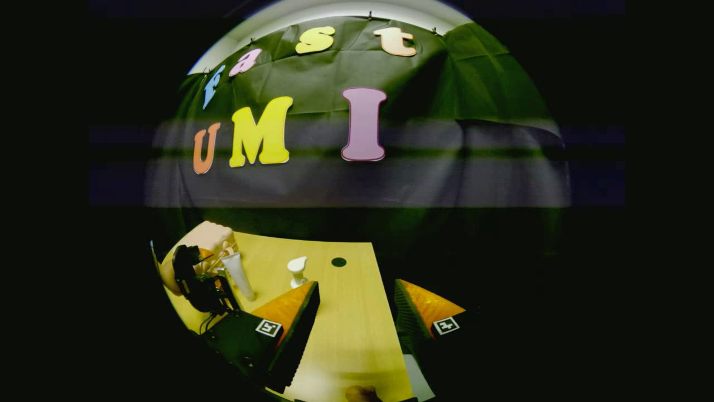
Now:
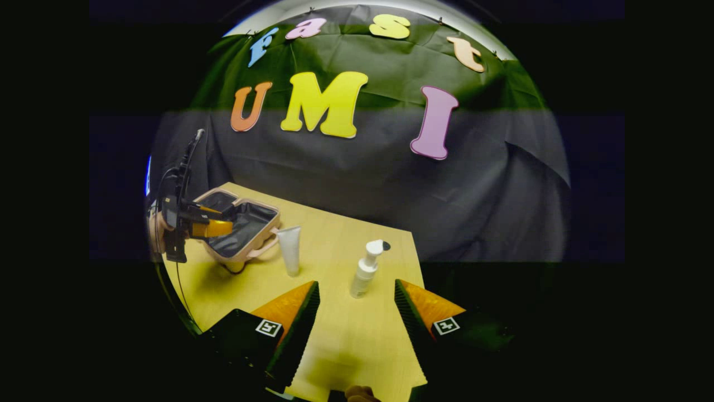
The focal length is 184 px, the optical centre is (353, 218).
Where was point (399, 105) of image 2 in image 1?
[324, 117]
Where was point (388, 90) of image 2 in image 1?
[313, 105]
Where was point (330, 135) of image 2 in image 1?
[268, 164]
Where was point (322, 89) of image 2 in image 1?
[256, 121]
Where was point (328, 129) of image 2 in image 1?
[265, 158]
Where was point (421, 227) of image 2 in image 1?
[380, 235]
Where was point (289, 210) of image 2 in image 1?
[248, 242]
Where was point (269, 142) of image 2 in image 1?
[223, 181]
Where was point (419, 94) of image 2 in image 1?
[342, 99]
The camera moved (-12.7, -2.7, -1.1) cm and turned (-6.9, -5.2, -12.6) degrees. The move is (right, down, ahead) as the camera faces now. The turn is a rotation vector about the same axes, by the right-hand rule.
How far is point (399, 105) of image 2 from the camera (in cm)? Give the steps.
Match in image 1: (324, 117)
Lens distortion: too large to triangulate
Depth by eye ≈ 55.0 cm
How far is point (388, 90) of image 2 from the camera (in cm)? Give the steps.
Match in image 1: (313, 105)
Lens distortion: too large to triangulate
Depth by eye ≈ 52.7 cm
